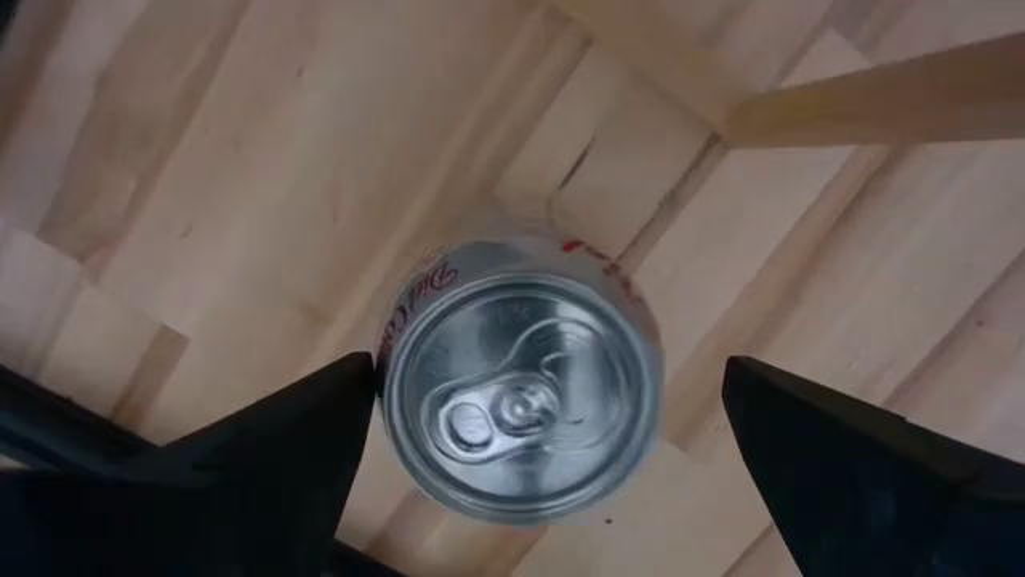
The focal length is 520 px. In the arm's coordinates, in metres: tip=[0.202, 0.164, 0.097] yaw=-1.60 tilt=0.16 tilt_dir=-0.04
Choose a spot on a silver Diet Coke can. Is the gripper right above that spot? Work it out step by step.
Silver Diet Coke can: at (521, 380)
Spot straight below the gripper: (564, 384)
Gap right in the picture ≈ -0.009 m
Gap up in the picture ≈ 0.006 m
Picture right, in the arm's axes = (cos(yaw), sin(yaw)) = (cos(-1.60), sin(-1.60)) = (-0.029, -1.000)
Picture up, in the arm's axes = (-sin(yaw), cos(yaw)) = (1.000, -0.029)
Move = gap right · picture right + gap up · picture up = -0.009 · (-0.029, -1.000) + 0.006 · (1.000, -0.029) = (0.006, 0.009) m
Goal = tip + move = (0.202, 0.164) + (0.006, 0.009) = (0.208, 0.173) m
Distance to move = √(0.006² + 0.009²) = 0.011 m
Lined up (within 0.02 m)? 0.011 < 0.02, so yes
